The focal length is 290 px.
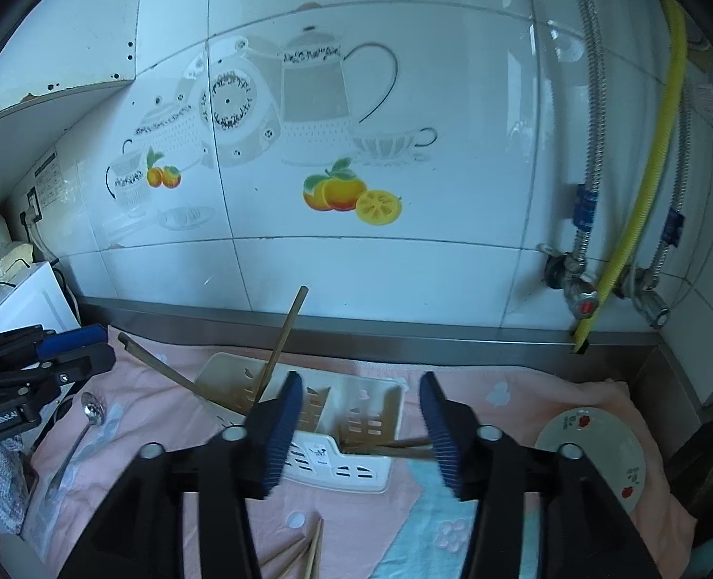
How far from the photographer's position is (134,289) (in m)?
0.414

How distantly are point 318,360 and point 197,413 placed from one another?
0.211 m

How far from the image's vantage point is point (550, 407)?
30.8 centimetres

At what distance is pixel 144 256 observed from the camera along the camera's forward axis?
0.368 meters

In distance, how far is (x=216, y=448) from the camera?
2.57 inches

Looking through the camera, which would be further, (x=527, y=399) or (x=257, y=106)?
(x=527, y=399)

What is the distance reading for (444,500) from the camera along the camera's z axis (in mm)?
257

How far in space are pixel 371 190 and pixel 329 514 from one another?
0.348m

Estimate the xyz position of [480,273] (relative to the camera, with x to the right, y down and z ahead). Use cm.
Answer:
(13.6, -1.9, 30.2)

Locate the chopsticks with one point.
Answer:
(293, 564)

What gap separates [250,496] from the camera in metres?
0.059

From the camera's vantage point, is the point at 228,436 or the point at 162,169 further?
the point at 162,169

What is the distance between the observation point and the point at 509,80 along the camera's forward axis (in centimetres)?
18.9

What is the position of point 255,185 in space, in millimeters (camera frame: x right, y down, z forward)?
(-109, -113, 288)

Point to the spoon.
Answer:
(77, 445)

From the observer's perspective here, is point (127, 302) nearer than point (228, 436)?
No

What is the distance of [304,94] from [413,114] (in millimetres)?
103

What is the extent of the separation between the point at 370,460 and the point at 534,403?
24.9 centimetres

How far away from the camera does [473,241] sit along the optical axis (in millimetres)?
284
